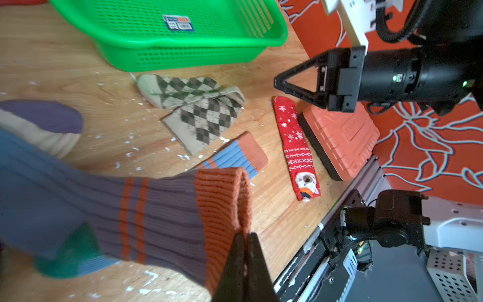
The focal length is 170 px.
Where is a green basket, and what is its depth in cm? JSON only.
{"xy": [237, 27], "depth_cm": 43.5}
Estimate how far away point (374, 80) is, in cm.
18.8
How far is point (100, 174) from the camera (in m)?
0.212
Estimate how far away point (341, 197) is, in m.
0.427
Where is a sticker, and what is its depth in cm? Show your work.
Pixel: (178, 23)
Opposite edges: (165, 22), (192, 23)
Apparent span = sqrt((192 - 165)**2 + (23 - 22)**2) = 27 px
Real span ~ 5.3 cm
Distance = focal length * real span / apparent span = 170 * 5.3 / 27 = 33.4 cm
